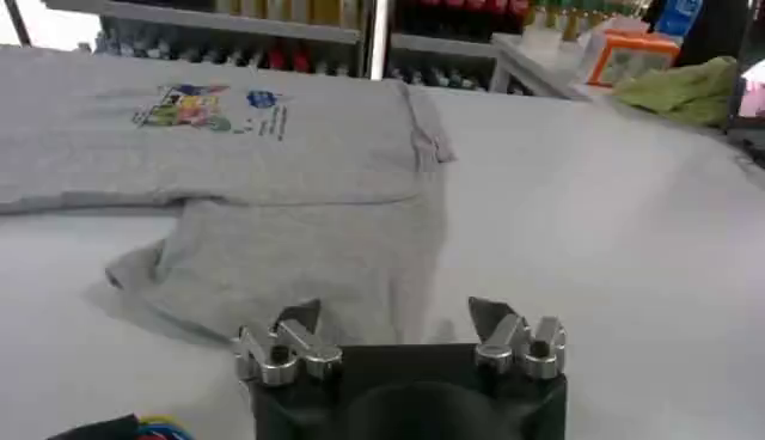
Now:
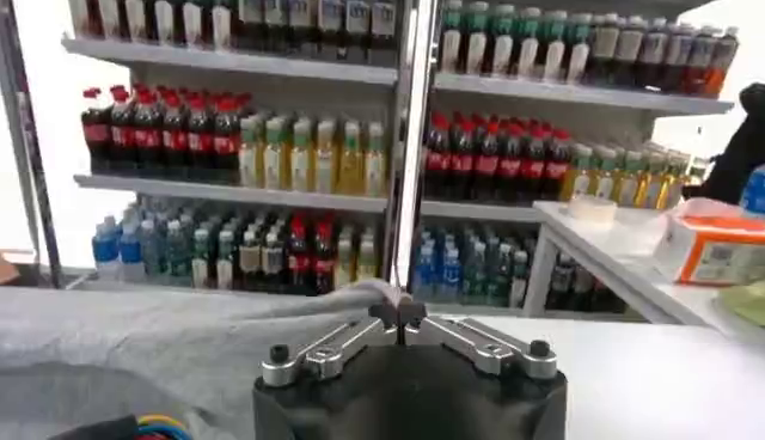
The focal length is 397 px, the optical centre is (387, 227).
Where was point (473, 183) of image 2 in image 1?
[442, 16]
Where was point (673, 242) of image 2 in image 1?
[591, 51]
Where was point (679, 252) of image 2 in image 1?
[593, 59]
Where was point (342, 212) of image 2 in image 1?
[316, 44]
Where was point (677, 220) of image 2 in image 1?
[597, 33]
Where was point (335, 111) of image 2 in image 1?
out of view
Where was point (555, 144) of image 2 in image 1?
out of view
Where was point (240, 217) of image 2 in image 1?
[217, 50]
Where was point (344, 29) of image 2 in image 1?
out of view
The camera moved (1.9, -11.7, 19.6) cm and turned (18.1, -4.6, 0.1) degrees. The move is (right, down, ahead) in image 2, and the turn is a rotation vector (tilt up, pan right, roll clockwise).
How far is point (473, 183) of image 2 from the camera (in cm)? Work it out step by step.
In image 1: (442, 16)
Lens distortion: small
Corrected for the turn = (442, 16) rotated by (-18.1, 4.6, -0.1) degrees = (467, 156)
Disparity in y = 156 − 183 = -27 px
Pixels from centre = 156 − 227 = -71 px
Depth = (focal length × move down − pixels from centre × move ahead) ÷ disparity = (397 × (-11.7) − (-71) × 19.6) ÷ (-27) = (-4644.9 − (-1391.6)) ÷ (-27) = -3253.3 ÷ (-27) = 120.5 cm
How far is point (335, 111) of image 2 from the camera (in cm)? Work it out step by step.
In image 1: out of view, so can't triangulate
Depth ≈ 143.7 cm
